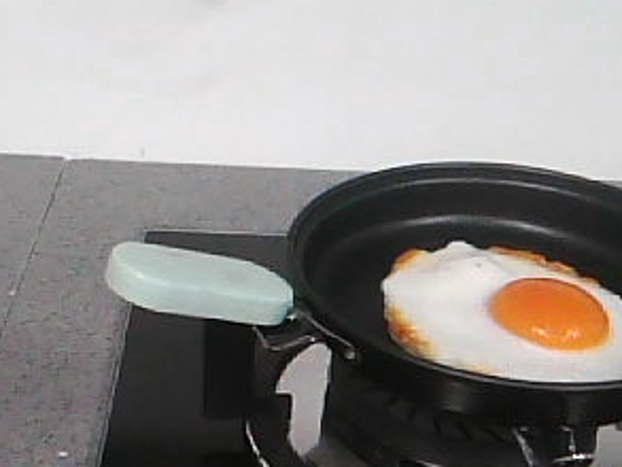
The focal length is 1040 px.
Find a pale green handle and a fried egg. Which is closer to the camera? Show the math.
Pale green handle: at (173, 281), depth: about 31.6 cm
Fried egg: at (506, 313), depth: about 38.5 cm
Compare the depths: 31.6 < 38.5
Closer to the camera: pale green handle
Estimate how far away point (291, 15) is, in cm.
61.6
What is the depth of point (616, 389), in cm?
32.6
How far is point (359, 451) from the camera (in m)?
0.411
